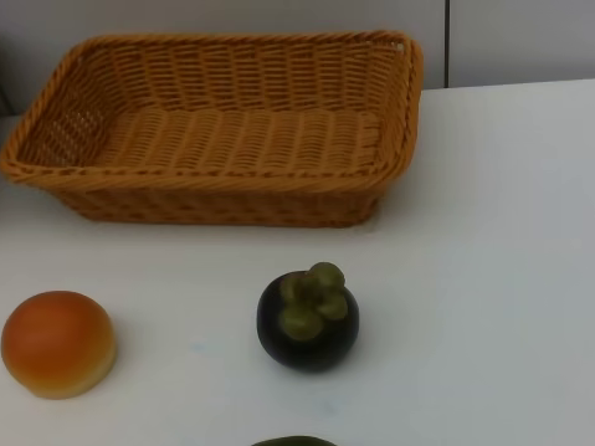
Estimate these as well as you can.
- How far does the light tan basket at pixel (214, 200) lie from the point of view of this shot? Give it in mm.
= 535
- Check the length of the light tan basket at pixel (214, 200). Give it in mm.
= 296
- Need depth of the peach-coloured fruit at pixel (59, 342) from the camera. Give it in mm.
= 447
- How far away from the viewer does the dark mangosteen at pixel (308, 318) sit? Give it in mm.
= 435
